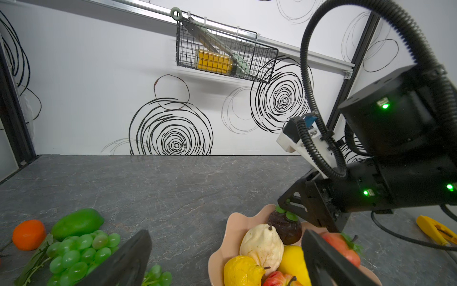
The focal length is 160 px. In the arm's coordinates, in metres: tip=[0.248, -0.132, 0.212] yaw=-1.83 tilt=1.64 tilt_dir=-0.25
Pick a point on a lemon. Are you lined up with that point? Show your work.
Lemon: at (243, 273)
Where the gripper would land, going straight down: below the picture
Offset right in the picture: about 0.045 m
Offset up in the picture: about 0.064 m
Picture right, in the arm's axes = (cos(yaw), sin(yaw)) = (cos(-1.83), sin(-1.83)) = (-0.256, -0.967)
Picture up, in the arm's axes = (-sin(yaw), cos(yaw)) = (0.967, -0.256)
Move = offset right * picture right + offset up * picture up = 0.045 * (-0.256, -0.967) + 0.064 * (0.967, -0.256) = (0.050, -0.060) m
Goal = tip + move = (0.248, -0.132) + (0.050, -0.060) = (0.298, -0.192) m
Distance to move = sqrt(0.050^2 + (-0.060)^2) = 0.078 m
Lined up (within 0.02 m)? 0.078 >= 0.02, so no
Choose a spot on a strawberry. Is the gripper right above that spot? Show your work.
Strawberry: at (338, 240)
Where the gripper would land, going straight down: below the picture
Offset right in the picture: about 0.204 m
Offset up in the picture: about 0.112 m
Picture right, in the arm's axes = (cos(yaw), sin(yaw)) = (cos(-1.83), sin(-1.83)) = (-0.256, -0.967)
Picture up, in the arm's axes = (-sin(yaw), cos(yaw)) = (0.967, -0.256)
Move = offset right * picture right + offset up * picture up = 0.204 * (-0.256, -0.967) + 0.112 * (0.967, -0.256) = (0.056, -0.226) m
Goal = tip + move = (0.248, -0.132) + (0.056, -0.226) = (0.304, -0.358) m
Distance to move = sqrt(0.056^2 + (-0.226)^2) = 0.233 m
Lined up (within 0.02 m)? 0.233 >= 0.02, so no
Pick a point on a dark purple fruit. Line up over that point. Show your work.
Dark purple fruit: at (288, 227)
Where the gripper would land, going straight down: below the picture
Offset right in the picture: about 0.133 m
Offset up in the picture: about 0.139 m
Picture right, in the arm's axes = (cos(yaw), sin(yaw)) = (cos(-1.83), sin(-1.83)) = (-0.256, -0.967)
Picture up, in the arm's axes = (-sin(yaw), cos(yaw)) = (0.967, -0.256)
Move = offset right * picture right + offset up * picture up = 0.133 * (-0.256, -0.967) + 0.139 * (0.967, -0.256) = (0.100, -0.164) m
Goal = tip + move = (0.248, -0.132) + (0.100, -0.164) = (0.348, -0.296) m
Distance to move = sqrt(0.100^2 + (-0.164)^2) = 0.192 m
Already lined up (within 0.02 m)? 0.192 >= 0.02, so no
